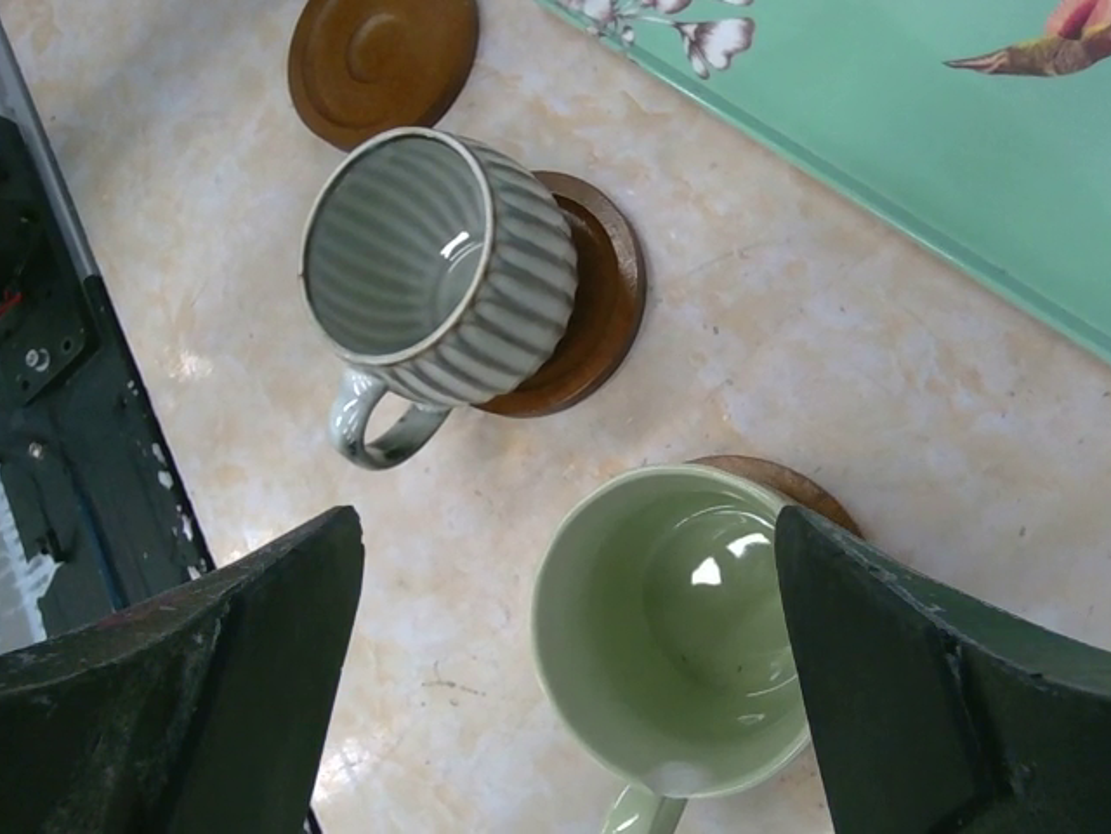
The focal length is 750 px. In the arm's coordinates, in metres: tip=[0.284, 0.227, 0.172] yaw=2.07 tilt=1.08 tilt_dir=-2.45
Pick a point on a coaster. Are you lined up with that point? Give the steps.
Coaster: pixel (585, 360)
Going straight down, the gripper lands at: (711, 541)
Offset right in the image ≈ -0.050 m
Offset up in the image ≈ 0.075 m
Image right, in the arm's axes = (cos(yaw), sin(yaw)) = (cos(2.07), sin(2.07)) = (-0.479, 0.878)
Image up, in the arm's axes = (-sin(yaw), cos(yaw)) = (-0.878, -0.479)
Move = offset right * image right + offset up * image up = -0.050 * (-0.479, 0.878) + 0.075 * (-0.878, -0.479) = (-0.042, -0.080) m
Goal = tip + move = (0.284, 0.227) + (-0.042, -0.080) = (0.242, 0.147) m
Distance to move = sqrt((-0.042)^2 + (-0.080)^2) = 0.090 m
Lined up (within 0.02 m)? 0.090 >= 0.02, so no
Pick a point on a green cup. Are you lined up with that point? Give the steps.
Green cup: pixel (667, 676)
Going straight down, the gripper lands at: (711, 541)
Offset right in the image ≈ -0.015 m
Offset up in the image ≈ -0.048 m
Image right, in the arm's axes = (cos(yaw), sin(yaw)) = (cos(2.07), sin(2.07)) = (-0.479, 0.878)
Image up, in the arm's axes = (-sin(yaw), cos(yaw)) = (-0.878, -0.479)
Move = offset right * image right + offset up * image up = -0.015 * (-0.479, 0.878) + (-0.048) * (-0.878, -0.479) = (0.049, 0.010) m
Goal = tip + move = (0.284, 0.227) + (0.049, 0.010) = (0.333, 0.237) m
Distance to move = sqrt(0.049^2 + 0.010^2) = 0.050 m
Lined up (within 0.02 m)? 0.050 >= 0.02, so no
